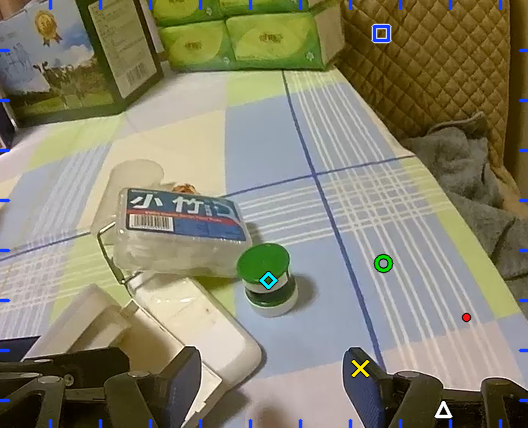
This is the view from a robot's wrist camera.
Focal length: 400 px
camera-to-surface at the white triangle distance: 8.0 centimetres.
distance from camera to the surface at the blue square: 64.1 centimetres.
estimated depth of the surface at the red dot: 20.9 centimetres.
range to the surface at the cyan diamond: 22.3 centimetres.
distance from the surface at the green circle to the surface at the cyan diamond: 8.1 centimetres.
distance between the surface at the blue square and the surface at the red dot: 57.7 centimetres.
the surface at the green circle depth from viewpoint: 25.4 centimetres.
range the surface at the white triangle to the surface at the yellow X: 3.3 centimetres.
